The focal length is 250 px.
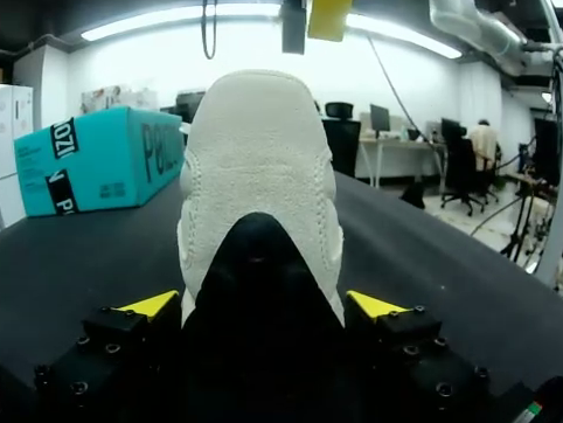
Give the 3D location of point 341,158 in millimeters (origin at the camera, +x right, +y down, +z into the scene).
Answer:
(555, -482, 2180)

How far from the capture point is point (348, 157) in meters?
2.184

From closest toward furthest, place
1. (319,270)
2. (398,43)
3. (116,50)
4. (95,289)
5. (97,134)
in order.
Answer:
(319,270), (95,289), (97,134), (116,50), (398,43)

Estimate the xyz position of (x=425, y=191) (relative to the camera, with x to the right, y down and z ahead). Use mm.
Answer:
(2179, -293, 3259)

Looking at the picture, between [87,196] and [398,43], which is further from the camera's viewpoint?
[398,43]

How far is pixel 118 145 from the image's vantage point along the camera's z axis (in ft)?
0.968

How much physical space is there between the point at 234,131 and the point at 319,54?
363.5cm

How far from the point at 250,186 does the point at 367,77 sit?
389.3 cm

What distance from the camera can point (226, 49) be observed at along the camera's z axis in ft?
8.821

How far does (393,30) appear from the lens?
2.650 m

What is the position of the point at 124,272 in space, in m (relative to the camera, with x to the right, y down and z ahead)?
(-0.128, 0.052, 0.169)

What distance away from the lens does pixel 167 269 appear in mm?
179

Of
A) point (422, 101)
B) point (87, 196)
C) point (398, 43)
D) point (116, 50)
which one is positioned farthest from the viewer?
point (422, 101)

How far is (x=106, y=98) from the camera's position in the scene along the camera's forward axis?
2527 millimetres

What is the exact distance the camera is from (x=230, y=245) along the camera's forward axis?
0.267ft

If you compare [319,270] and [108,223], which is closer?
[319,270]

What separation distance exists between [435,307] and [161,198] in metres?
0.411

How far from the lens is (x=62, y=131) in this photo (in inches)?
10.27

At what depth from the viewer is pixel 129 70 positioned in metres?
2.490

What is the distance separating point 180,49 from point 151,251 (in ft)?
11.247

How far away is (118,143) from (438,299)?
41.1 centimetres

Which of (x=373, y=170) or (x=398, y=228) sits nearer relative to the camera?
(x=398, y=228)

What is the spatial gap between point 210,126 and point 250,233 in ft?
0.153
